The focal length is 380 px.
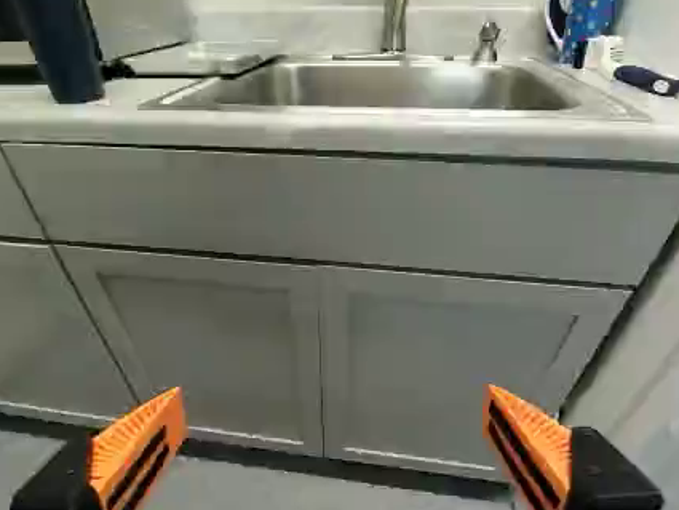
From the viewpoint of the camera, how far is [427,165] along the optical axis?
1.519ft

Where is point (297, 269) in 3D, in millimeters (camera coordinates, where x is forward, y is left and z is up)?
(551, 61, -23)

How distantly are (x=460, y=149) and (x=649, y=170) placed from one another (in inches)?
7.99

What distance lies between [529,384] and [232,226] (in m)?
0.517

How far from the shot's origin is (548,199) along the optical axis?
0.460m

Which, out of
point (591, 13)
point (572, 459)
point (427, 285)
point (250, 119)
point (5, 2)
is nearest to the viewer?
point (572, 459)

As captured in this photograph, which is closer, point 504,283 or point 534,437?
point 534,437

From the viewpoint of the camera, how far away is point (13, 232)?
600mm

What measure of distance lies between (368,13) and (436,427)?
2.842ft

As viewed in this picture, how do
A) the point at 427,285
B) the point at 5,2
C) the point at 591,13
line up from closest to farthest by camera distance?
the point at 427,285 < the point at 5,2 < the point at 591,13

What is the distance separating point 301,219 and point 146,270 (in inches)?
10.85

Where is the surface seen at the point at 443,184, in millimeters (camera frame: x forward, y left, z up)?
(470, -122, 80)

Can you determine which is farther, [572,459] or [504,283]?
[504,283]

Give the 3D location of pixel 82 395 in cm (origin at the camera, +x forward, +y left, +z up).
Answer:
(77.9, 56.5, -30.7)

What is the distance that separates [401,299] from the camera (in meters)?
0.551

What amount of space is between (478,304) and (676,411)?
0.246m

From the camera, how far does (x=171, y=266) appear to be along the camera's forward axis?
1.913 feet

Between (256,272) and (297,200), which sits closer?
(297,200)

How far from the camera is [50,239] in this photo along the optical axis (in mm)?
596

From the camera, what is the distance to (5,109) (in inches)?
21.06

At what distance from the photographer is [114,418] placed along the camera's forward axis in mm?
803

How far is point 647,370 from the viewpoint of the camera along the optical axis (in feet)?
1.509

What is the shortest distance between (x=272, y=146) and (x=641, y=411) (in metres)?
0.560
